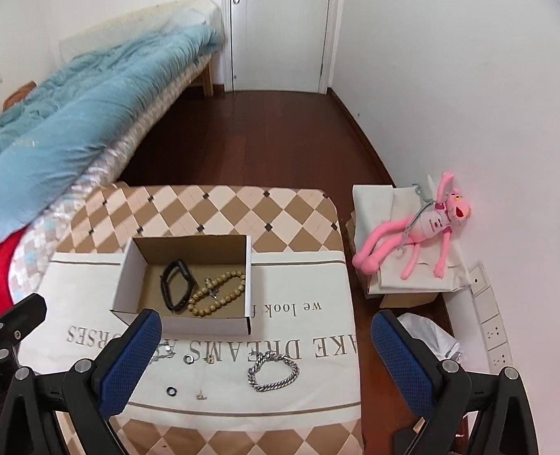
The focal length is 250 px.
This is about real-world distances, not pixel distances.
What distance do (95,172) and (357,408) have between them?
764 millimetres

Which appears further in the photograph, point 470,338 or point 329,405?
point 470,338

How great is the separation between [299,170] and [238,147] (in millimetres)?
394

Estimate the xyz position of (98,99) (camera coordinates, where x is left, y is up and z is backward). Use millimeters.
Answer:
(512, 380, -517)

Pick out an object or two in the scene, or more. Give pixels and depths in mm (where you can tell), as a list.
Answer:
- chunky silver chain bracelet (274, 376)
- tan-and-cream diamond-check cover (227, 206): 474 mm
- pink plush toy (420, 227): 734 mm
- black wristband (175, 290): 352 mm

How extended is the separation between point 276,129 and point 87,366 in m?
1.693

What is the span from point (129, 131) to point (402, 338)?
88.2cm

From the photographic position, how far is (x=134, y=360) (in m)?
0.070

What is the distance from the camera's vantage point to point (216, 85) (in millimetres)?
2002

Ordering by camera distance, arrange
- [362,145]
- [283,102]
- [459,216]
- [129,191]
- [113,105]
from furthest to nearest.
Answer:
[283,102], [362,145], [459,216], [113,105], [129,191]

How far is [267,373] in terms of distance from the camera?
0.288 meters

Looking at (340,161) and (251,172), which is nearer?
(251,172)

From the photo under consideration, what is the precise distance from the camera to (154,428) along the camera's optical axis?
0.216m

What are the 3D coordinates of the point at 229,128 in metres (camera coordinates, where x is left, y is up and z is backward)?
(0.326, 0.659, -1.568)

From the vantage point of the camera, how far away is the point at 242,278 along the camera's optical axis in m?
0.368

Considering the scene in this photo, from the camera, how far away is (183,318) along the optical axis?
0.262 m

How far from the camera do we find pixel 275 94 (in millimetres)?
2054

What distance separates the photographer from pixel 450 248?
0.694 m
